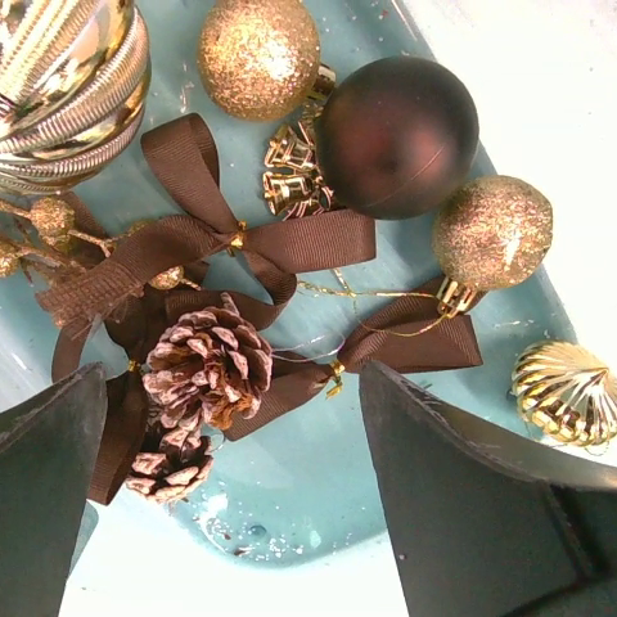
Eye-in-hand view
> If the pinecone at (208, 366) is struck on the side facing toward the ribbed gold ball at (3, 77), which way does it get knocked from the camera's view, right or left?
right
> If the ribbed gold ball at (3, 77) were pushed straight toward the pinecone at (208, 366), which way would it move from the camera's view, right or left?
right
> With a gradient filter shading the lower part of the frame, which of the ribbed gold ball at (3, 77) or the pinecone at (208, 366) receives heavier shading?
the pinecone
